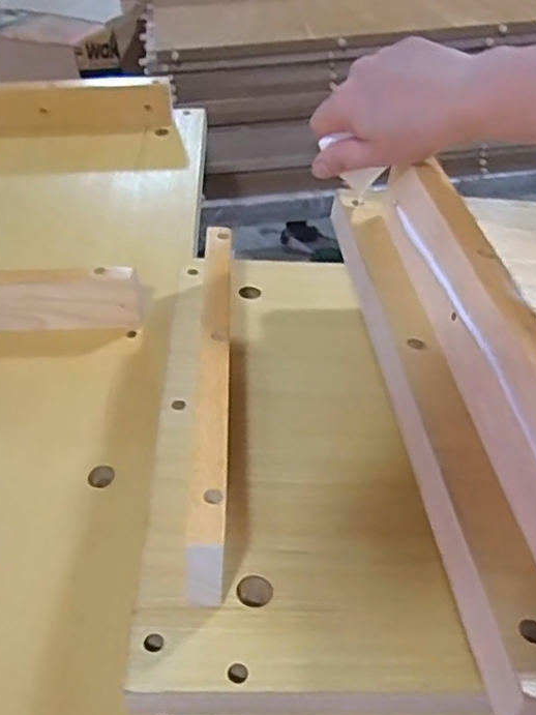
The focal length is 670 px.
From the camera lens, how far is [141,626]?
0.340 metres

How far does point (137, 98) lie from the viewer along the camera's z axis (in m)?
0.845

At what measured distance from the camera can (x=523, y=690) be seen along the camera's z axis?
22.9 cm

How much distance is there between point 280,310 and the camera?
1.841 feet

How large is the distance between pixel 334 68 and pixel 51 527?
92.4 cm

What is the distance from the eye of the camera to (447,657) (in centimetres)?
33.6

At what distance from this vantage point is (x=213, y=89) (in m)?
1.115

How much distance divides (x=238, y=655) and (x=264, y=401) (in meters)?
0.189

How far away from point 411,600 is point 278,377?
0.195m

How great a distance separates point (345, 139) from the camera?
0.449 m

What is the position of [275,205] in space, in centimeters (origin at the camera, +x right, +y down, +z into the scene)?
(1.4, -28.6, 126.5)

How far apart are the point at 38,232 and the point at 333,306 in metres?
0.340

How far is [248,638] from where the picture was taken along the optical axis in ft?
1.104

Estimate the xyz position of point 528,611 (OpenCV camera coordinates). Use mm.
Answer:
(100, 98, 255)

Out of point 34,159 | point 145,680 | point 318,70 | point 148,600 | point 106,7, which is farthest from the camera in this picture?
point 106,7

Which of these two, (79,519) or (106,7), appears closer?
(79,519)

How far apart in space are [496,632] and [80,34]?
127.5cm

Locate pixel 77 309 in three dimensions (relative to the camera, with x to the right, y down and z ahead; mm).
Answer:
(-169, -42, 588)

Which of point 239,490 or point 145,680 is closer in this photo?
point 145,680

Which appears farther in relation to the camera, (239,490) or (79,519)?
(79,519)

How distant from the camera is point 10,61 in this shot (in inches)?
50.12

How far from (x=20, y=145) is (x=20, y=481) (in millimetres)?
494

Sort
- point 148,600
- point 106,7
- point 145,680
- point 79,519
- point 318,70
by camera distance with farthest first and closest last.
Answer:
1. point 106,7
2. point 318,70
3. point 79,519
4. point 148,600
5. point 145,680
